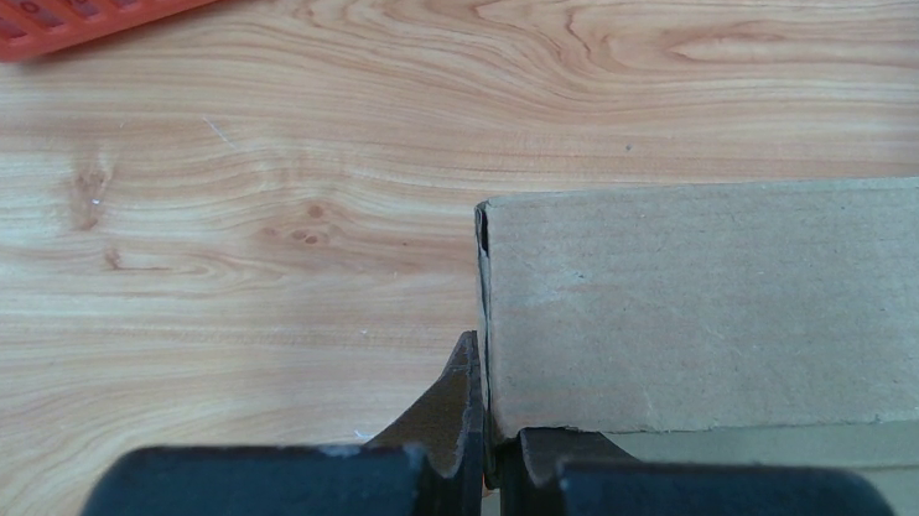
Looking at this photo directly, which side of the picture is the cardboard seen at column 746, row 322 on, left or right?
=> Right
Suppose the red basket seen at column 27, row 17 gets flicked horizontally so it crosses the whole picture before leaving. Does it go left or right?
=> Right
